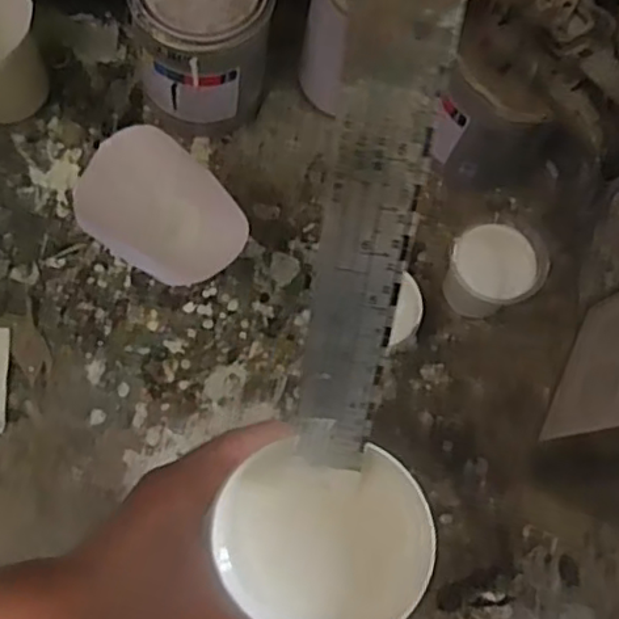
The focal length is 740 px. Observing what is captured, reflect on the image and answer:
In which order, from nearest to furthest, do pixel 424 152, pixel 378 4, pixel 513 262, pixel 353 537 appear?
pixel 378 4 < pixel 424 152 < pixel 353 537 < pixel 513 262

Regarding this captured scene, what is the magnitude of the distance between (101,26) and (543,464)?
53.2 cm

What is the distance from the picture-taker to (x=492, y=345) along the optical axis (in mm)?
619

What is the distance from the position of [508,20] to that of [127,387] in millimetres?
387

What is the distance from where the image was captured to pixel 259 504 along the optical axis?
1.097 feet

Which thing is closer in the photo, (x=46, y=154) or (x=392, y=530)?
(x=392, y=530)

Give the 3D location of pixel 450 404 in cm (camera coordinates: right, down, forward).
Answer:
(11.0, 7.5, 60.3)

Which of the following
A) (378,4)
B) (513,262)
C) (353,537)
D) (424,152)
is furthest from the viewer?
(513,262)

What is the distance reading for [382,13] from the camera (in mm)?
214

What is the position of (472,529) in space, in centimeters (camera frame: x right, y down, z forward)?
(12.2, 16.6, 58.0)

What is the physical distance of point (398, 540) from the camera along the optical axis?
332 mm

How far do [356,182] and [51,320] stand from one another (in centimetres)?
40.3

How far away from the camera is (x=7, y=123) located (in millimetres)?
616

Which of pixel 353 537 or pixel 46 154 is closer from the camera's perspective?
pixel 353 537

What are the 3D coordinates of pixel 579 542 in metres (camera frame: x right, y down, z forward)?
(0.201, 0.175, 0.584)

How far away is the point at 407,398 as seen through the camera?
0.598m

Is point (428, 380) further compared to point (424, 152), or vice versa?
point (428, 380)

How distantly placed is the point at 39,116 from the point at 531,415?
480mm

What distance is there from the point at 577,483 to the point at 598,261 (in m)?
0.187

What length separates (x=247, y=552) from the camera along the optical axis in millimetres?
325

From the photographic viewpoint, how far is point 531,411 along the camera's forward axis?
0.606 meters

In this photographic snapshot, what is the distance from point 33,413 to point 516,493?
37.6 centimetres

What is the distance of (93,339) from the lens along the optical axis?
58.3 cm
